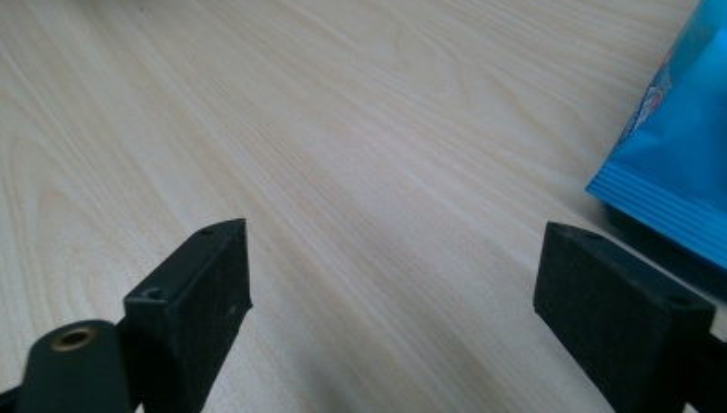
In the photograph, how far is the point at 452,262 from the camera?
0.14 m

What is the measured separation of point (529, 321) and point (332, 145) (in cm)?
10.1

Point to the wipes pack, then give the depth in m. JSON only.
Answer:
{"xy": [692, 165], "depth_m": 0.115}

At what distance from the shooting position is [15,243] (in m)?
0.15

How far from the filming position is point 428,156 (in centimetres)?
16.7

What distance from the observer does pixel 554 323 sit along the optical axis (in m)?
0.09

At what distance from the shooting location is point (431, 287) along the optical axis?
13.5cm

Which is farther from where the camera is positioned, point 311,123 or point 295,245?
point 311,123

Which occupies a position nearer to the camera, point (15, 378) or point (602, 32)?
point (15, 378)

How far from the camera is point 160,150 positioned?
0.17 m

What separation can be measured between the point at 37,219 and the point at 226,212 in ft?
0.25

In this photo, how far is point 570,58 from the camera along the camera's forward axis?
0.20 metres

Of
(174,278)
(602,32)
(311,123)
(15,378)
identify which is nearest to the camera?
(174,278)

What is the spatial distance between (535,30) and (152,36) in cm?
20.8

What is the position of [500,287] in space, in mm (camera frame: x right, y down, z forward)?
(46, 27, 135)

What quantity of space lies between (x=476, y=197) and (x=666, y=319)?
96mm

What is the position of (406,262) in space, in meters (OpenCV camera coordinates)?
(0.015, 0.019, 0.141)

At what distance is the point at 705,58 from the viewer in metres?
0.11
